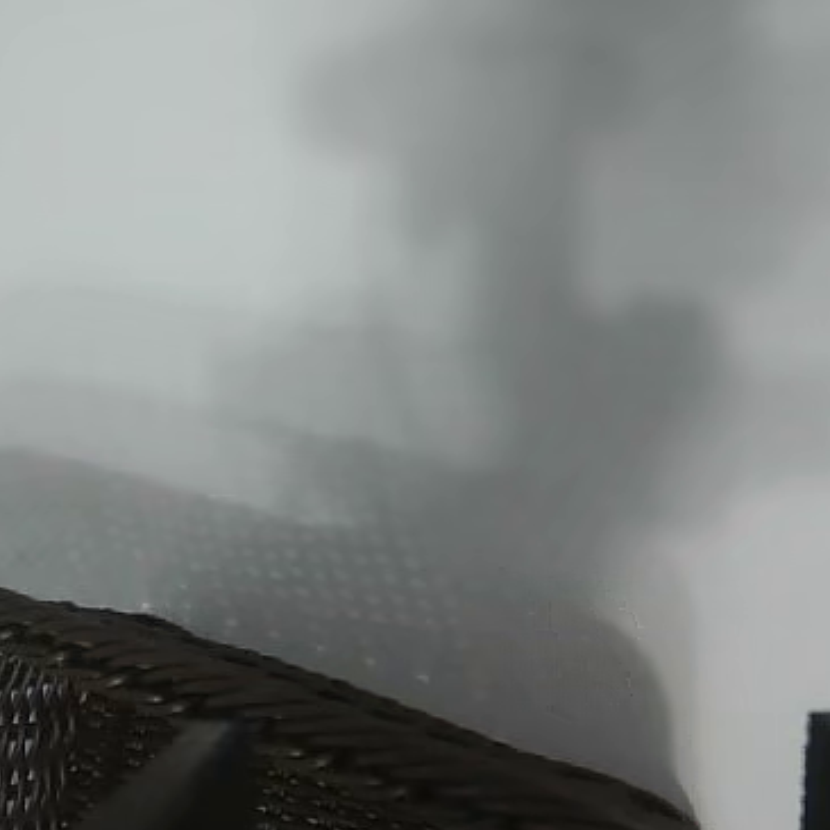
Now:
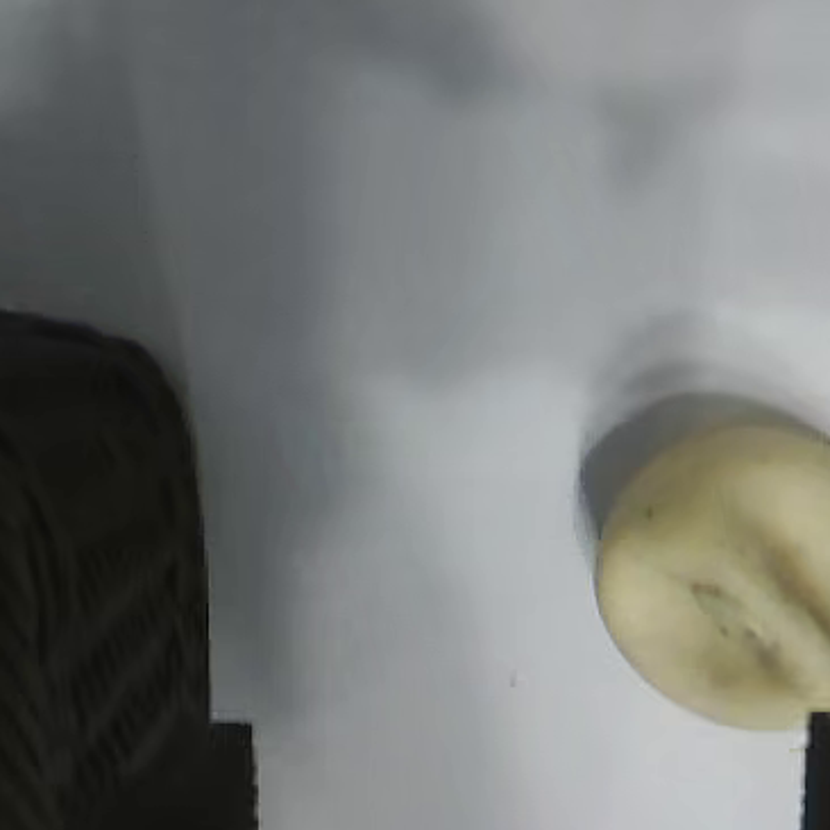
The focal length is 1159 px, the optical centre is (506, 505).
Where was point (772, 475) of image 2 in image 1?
out of view
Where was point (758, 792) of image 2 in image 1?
out of view
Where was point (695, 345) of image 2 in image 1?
out of view
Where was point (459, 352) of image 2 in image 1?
out of view
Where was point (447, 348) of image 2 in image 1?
out of view
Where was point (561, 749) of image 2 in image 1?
out of view
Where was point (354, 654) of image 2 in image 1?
out of view
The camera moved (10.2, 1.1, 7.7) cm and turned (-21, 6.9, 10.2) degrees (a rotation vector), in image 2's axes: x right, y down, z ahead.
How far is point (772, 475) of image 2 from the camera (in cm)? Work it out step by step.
In image 1: out of view, so can't triangulate
Depth: about 22.8 cm
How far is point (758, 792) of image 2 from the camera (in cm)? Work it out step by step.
In image 1: out of view, so can't triangulate
Depth: about 27.0 cm
